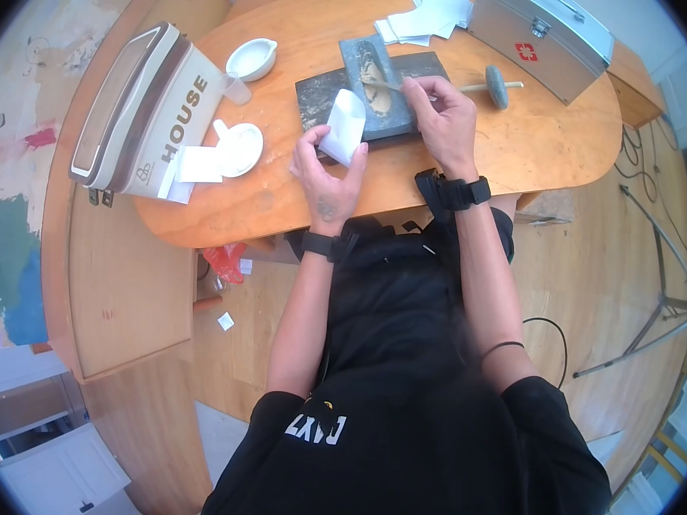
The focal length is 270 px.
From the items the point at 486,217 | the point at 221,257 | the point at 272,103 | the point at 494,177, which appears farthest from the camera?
the point at 221,257

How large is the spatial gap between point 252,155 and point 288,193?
0.294ft

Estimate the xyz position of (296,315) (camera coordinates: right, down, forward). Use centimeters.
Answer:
(-6.1, 7.4, 33.1)

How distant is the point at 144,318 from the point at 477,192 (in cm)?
91.4

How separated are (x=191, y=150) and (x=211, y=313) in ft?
3.185

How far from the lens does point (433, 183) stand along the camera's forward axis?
0.992ft

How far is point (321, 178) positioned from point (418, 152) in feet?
0.501

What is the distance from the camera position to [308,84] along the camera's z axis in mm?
341

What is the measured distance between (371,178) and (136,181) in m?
0.364

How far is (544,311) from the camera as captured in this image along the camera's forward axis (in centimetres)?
88.2

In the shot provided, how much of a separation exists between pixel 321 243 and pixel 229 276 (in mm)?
687

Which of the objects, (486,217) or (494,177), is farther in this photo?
(494,177)

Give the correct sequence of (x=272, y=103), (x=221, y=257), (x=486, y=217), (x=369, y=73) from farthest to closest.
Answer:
1. (x=221, y=257)
2. (x=272, y=103)
3. (x=369, y=73)
4. (x=486, y=217)

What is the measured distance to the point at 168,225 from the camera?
17.29 inches

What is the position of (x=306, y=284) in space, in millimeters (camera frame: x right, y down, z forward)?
(-46, 34, 333)

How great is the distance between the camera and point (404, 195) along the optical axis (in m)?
0.354

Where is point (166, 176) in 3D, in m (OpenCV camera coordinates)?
(-0.296, -0.136, 0.358)

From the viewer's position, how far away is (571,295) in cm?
85.6

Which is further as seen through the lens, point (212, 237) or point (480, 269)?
point (212, 237)

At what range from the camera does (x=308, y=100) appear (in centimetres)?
34.0

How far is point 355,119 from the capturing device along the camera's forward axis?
27.0cm

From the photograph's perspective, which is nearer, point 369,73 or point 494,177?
point 369,73

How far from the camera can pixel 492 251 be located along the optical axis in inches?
10.60
